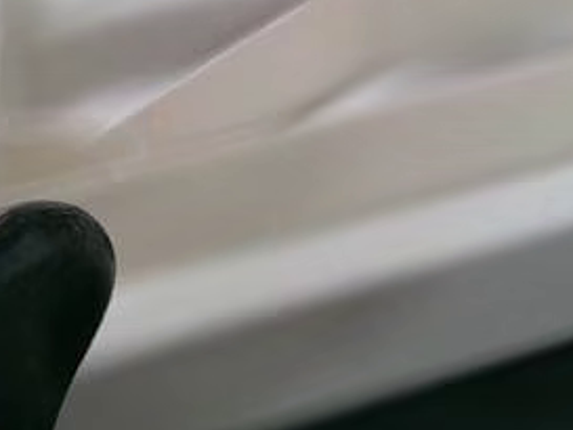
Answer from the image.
**Can you tell how far the surface at <401, 420> is from the camera (mm)?**
164 millimeters

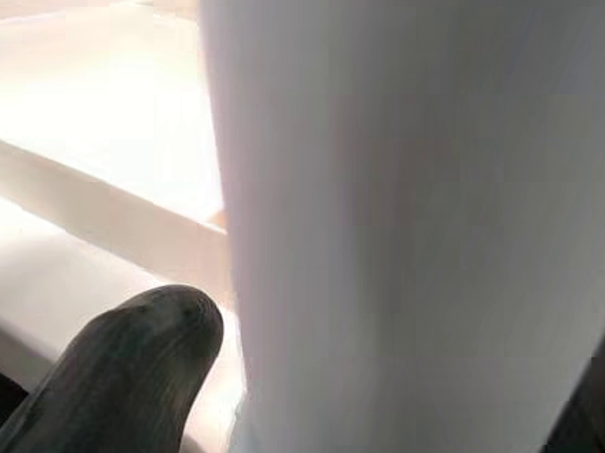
**Can you tell how far the surface at <181, 429> is from the camera (mm)?**
78 millimeters

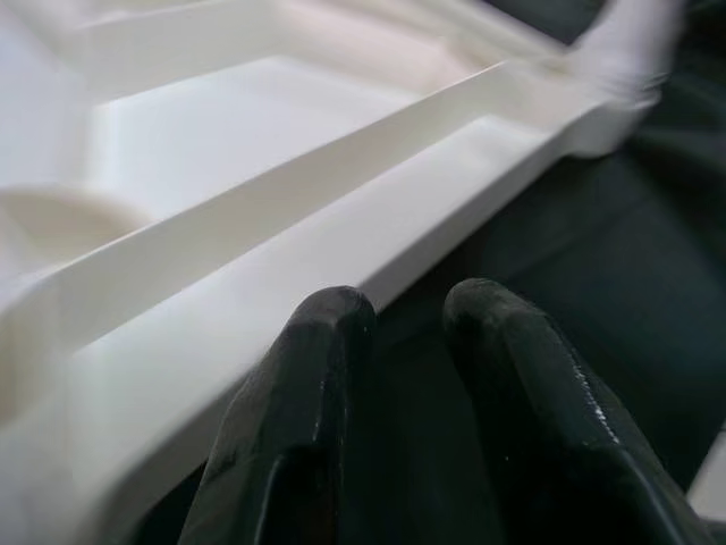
**Can you tell how far the surface at <328, 396> is from the camera (mm)?**
63 millimeters

